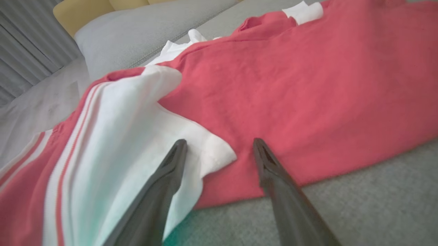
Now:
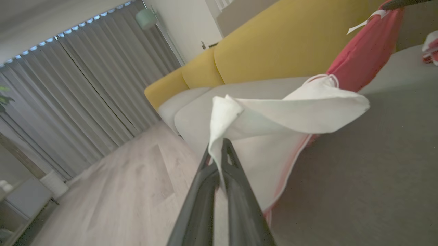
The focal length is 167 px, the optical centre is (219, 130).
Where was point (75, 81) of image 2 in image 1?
out of view
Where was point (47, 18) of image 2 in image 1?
out of view
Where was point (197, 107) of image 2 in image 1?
[102, 29]
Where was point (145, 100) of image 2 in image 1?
[59, 24]
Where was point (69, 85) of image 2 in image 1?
out of view
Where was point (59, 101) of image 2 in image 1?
out of view
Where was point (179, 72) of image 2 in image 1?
out of view
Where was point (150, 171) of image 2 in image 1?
[64, 110]
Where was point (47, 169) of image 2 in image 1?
out of view
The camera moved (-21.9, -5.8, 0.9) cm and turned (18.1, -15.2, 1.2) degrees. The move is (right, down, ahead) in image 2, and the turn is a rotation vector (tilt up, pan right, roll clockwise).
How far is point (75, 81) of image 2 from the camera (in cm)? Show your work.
In image 1: out of view, so can't triangulate
Depth by eye: about 270.9 cm
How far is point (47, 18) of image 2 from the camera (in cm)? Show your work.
In image 1: out of view, so can't triangulate
Depth by eye: about 238.9 cm
